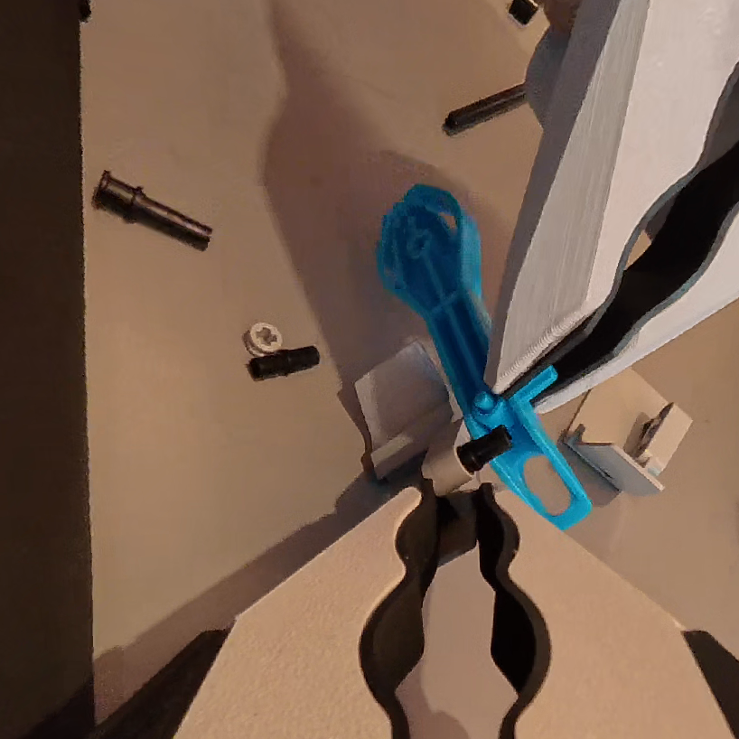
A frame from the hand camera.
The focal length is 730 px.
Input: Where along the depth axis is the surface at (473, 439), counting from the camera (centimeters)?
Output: approx. 14.2 cm
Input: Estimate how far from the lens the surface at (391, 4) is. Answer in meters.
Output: approx. 0.276 m
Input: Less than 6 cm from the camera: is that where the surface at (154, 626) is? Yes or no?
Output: no
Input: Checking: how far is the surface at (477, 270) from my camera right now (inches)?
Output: approx. 6.5 in
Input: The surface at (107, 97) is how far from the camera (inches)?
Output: approx. 7.9 in
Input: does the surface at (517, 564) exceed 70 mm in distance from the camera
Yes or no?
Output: yes
